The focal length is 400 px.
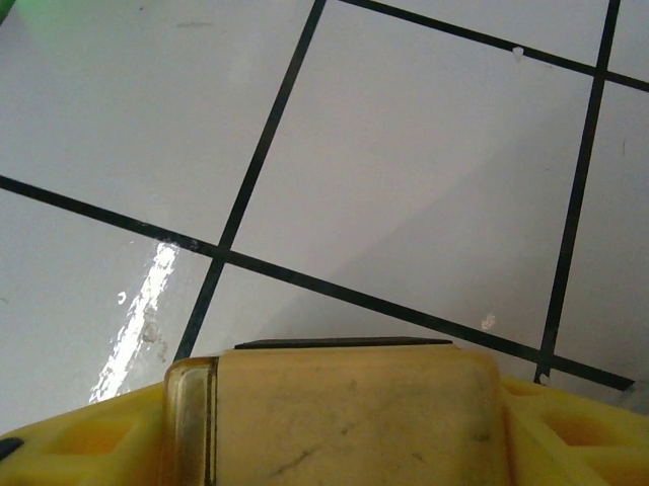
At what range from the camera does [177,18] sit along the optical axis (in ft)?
0.447

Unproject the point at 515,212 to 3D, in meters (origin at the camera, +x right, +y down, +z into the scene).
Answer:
(0.060, -0.011, 0.125)

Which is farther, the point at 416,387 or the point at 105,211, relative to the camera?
the point at 105,211

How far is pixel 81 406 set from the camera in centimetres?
10.9

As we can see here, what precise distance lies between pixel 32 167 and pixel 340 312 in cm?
10.5

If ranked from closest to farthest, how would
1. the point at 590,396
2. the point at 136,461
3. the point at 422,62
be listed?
the point at 136,461 → the point at 590,396 → the point at 422,62

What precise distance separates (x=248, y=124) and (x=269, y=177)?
20 millimetres

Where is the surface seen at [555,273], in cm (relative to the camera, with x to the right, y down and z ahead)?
(7.0, 0.8, 12.1)

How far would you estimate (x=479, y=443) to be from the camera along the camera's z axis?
0.215ft

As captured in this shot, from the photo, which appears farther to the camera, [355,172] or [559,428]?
[355,172]

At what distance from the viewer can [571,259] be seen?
0.402 feet

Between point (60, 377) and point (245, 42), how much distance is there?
11.9cm

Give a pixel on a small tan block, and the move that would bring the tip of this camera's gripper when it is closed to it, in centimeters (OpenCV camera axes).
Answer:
(345, 420), offset (0.1, -0.6, -2.9)

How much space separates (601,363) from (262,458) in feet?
0.345

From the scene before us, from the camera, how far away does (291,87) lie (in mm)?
132

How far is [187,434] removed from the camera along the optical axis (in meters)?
0.065

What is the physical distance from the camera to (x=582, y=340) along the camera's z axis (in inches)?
4.61

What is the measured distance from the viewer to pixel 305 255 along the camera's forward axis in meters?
0.120
